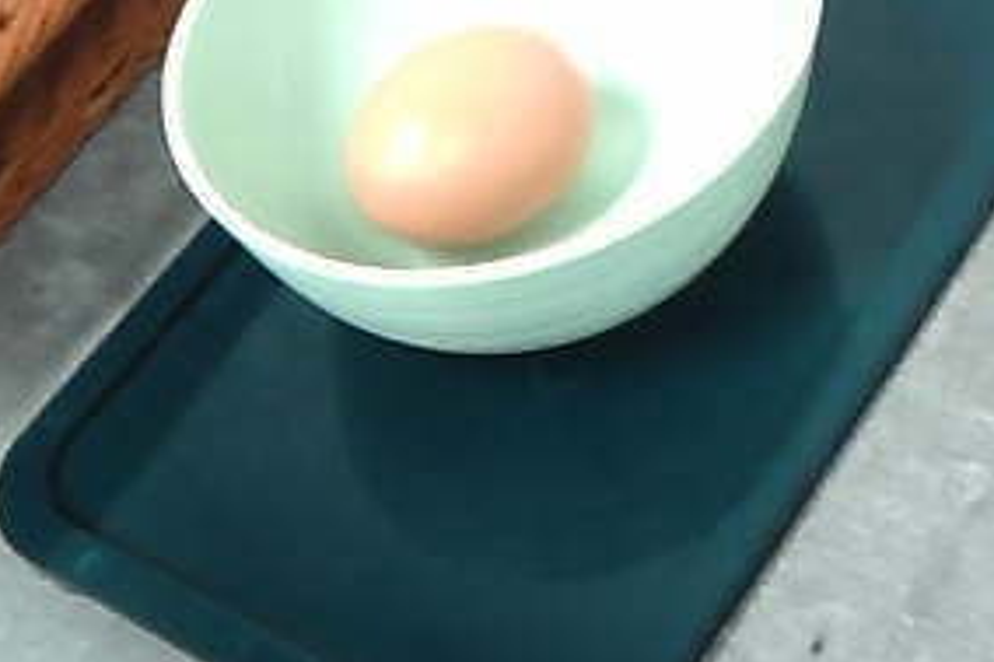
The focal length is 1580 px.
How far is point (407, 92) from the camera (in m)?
0.332
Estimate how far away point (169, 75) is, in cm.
31.2
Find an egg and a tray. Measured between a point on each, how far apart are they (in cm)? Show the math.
Egg: at (467, 138), depth ≈ 32.6 cm
Tray: at (474, 565), depth ≈ 32.0 cm
Offset in the image plane ≈ 8.8 cm
Depth offset = 32.6 - 32.0 = 0.6 cm
Distance = √(offset in the image plane² + depth offset²) = √(8.8² + 0.6²) = 8.8 cm
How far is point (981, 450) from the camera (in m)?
0.317
